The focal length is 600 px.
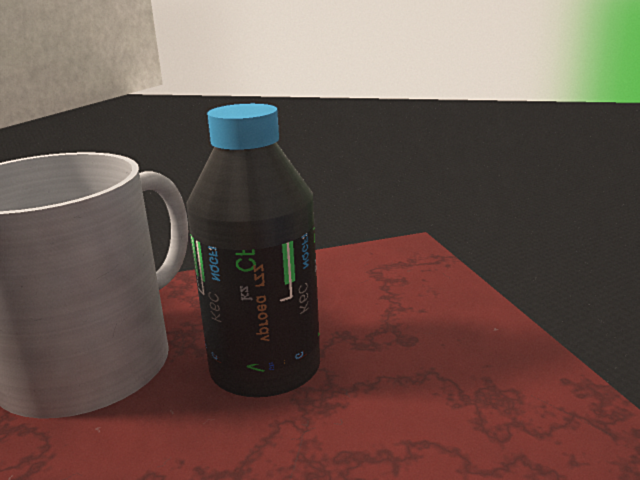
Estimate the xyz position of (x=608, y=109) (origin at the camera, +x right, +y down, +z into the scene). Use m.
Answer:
(1.890, -0.855, 3.915)

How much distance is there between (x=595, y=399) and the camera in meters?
0.275

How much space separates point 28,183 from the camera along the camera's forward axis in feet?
1.025

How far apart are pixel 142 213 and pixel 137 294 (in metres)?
0.038

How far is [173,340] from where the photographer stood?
333mm

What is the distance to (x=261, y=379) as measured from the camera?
28.1 cm

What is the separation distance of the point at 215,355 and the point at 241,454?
0.170 feet

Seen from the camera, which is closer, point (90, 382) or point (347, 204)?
point (90, 382)

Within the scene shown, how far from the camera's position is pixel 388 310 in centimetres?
35.4

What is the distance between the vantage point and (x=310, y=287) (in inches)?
11.01

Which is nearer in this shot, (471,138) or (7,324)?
(7,324)

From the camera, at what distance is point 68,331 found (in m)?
0.262

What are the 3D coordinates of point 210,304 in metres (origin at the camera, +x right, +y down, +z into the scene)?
(-0.050, 0.029, 0.273)

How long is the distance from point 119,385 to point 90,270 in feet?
0.204

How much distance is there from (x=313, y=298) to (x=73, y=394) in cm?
11.9

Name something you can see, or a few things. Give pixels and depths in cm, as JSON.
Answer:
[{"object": "bottle", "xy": [254, 257], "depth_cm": 25.5}]

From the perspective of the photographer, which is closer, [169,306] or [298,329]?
[298,329]

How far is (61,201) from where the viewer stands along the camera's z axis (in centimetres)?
32.3
